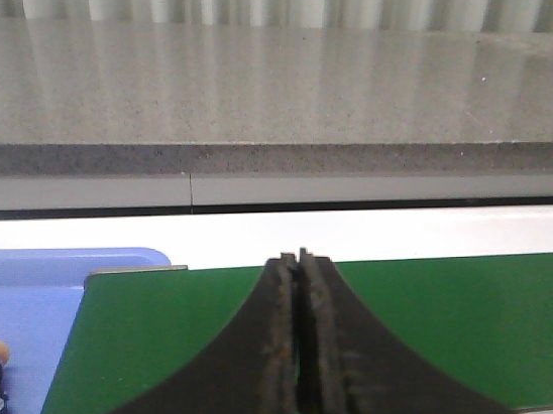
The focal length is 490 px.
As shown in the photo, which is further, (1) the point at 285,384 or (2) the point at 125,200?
(2) the point at 125,200

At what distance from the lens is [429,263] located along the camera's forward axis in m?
0.419

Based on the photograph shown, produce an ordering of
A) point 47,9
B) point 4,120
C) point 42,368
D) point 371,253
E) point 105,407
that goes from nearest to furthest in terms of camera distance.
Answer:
1. point 105,407
2. point 42,368
3. point 371,253
4. point 4,120
5. point 47,9

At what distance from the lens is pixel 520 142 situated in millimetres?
583

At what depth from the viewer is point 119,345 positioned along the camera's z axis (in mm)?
342

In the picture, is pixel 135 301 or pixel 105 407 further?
pixel 135 301

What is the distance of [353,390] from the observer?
6.4cm

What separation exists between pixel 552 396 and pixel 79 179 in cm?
48.9

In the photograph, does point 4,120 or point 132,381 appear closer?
point 132,381

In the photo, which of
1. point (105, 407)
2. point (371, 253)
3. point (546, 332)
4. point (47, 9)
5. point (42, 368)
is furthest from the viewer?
point (47, 9)

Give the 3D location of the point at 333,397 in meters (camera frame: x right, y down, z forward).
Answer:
(0.008, 0.026, 0.069)

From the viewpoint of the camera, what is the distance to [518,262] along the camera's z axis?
42.1 centimetres

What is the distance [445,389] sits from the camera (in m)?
0.063

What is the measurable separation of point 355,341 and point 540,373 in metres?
0.308

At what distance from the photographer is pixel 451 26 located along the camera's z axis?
1.098m

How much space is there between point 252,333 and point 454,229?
20.82 inches

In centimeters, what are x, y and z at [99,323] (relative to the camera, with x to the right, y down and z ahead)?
(-12.3, 8.1, 35.7)

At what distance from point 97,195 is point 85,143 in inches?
2.79

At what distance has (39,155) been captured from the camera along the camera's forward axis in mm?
536

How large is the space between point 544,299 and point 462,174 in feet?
0.829

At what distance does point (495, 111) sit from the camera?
66.0 centimetres

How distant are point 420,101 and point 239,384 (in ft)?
2.214

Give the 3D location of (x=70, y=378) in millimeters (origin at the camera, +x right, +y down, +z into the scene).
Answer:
(-127, 105, 320)
